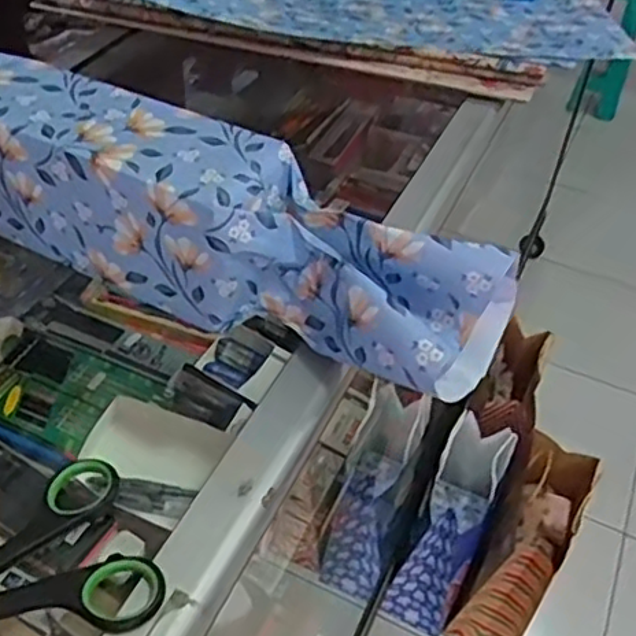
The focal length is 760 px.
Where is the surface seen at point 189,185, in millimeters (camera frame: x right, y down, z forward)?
(-65, -67, 381)

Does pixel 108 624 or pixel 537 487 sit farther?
pixel 537 487

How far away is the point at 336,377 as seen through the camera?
0.420 metres

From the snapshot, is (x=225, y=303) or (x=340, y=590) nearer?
(x=225, y=303)

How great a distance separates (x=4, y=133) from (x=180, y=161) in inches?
4.29

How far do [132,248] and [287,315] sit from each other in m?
0.095

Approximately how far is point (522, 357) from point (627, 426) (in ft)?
1.731

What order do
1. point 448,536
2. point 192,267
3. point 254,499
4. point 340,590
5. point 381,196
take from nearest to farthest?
point 254,499 < point 192,267 < point 381,196 < point 448,536 < point 340,590

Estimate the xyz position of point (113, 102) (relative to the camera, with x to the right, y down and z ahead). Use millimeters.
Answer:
(-120, -127, 436)

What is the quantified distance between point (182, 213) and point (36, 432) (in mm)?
334

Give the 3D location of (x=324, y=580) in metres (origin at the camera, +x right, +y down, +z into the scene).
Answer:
(0.009, 0.493, 1.457)

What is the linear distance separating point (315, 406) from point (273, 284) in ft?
0.228

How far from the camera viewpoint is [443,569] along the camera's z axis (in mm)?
1303

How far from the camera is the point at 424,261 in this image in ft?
1.247

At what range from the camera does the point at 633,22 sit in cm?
252.9

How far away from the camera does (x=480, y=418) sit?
135.1cm

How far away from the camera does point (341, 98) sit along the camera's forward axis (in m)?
1.046

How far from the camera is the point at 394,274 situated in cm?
39.6

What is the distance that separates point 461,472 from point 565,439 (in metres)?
0.627

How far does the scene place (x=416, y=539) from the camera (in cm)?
130.1

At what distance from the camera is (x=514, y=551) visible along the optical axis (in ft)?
4.041

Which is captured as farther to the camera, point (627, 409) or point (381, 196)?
point (627, 409)

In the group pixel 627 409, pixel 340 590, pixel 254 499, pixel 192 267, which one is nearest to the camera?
pixel 254 499
